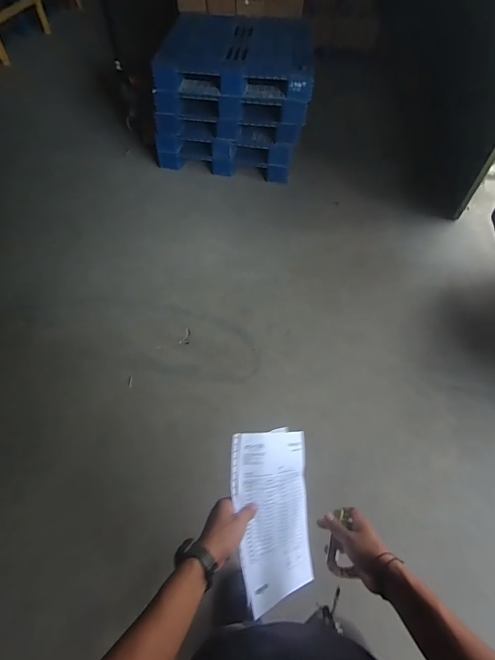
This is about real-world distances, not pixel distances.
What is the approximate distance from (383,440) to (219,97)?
2.364 meters

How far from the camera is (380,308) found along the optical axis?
2.036 m

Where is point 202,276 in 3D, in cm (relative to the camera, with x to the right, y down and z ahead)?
(-30.9, -36.7, 242.7)

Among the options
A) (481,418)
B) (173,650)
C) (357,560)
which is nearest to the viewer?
(173,650)

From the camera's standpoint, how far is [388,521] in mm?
1632

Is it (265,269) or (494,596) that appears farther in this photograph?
(265,269)

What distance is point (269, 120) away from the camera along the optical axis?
8.227 feet

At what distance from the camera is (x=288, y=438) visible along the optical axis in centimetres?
77.3

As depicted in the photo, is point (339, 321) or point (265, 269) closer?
point (339, 321)

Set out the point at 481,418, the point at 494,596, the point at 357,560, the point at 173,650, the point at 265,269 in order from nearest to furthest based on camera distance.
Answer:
the point at 173,650 < the point at 357,560 < the point at 494,596 < the point at 481,418 < the point at 265,269

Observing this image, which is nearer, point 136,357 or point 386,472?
point 386,472

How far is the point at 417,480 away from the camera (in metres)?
1.681

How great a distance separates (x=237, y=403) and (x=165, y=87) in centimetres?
212.3

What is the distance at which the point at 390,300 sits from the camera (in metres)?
2.069

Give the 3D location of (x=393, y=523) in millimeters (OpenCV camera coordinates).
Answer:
(667, 885, 1623)

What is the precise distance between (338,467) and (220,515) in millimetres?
1287

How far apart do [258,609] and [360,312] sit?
5.505ft

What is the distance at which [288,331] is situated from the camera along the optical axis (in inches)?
77.89

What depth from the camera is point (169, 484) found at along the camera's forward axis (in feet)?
4.993

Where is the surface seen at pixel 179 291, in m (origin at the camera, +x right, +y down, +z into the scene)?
(-0.435, -0.247, 2.282)

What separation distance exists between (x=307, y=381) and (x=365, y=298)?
0.635 m

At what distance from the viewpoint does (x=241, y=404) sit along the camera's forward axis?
1.799m

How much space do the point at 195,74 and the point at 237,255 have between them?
1183mm
